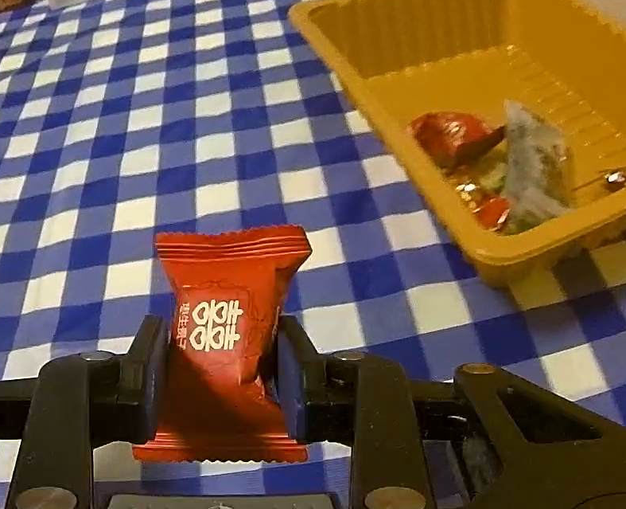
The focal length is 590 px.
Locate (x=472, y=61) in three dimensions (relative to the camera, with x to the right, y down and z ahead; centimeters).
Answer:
(13.2, -15.0, 45.2)

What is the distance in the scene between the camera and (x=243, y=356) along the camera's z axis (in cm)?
12.8

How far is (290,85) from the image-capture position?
453 mm

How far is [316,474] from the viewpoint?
246 millimetres

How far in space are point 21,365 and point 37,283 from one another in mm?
62

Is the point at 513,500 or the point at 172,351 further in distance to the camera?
the point at 172,351

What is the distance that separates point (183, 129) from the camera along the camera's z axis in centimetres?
42.7

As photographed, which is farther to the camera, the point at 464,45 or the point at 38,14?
the point at 38,14

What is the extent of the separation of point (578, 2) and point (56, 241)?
40.5 cm

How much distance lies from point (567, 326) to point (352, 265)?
0.120m

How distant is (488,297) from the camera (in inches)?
11.82

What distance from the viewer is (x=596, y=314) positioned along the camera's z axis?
285 mm

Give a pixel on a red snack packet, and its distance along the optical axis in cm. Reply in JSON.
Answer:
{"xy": [234, 322], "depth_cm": 13.2}

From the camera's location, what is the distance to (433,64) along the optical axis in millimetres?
451

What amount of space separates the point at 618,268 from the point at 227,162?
0.258m

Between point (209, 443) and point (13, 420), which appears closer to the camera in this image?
point (13, 420)

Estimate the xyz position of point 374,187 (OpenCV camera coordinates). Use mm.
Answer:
(38, -40, 365)

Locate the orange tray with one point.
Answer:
(620, 19)

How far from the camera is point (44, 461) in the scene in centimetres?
6.3
